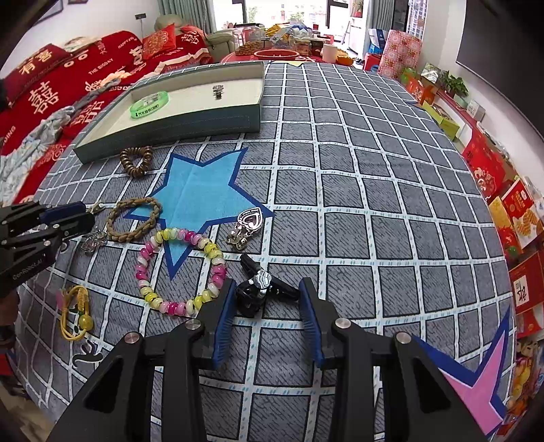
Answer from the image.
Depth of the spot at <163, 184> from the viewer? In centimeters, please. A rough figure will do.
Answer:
Roughly 18 cm from the viewpoint.
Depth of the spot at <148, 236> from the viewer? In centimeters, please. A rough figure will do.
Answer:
Roughly 15 cm from the viewpoint.
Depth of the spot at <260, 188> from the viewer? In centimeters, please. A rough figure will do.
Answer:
Roughly 17 cm from the viewpoint.
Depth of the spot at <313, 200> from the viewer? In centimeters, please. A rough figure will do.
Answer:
Roughly 16 cm from the viewpoint.
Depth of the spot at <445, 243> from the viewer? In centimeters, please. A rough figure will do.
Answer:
Roughly 14 cm from the viewpoint.
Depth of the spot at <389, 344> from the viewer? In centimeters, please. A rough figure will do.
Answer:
Roughly 6 cm from the viewpoint.
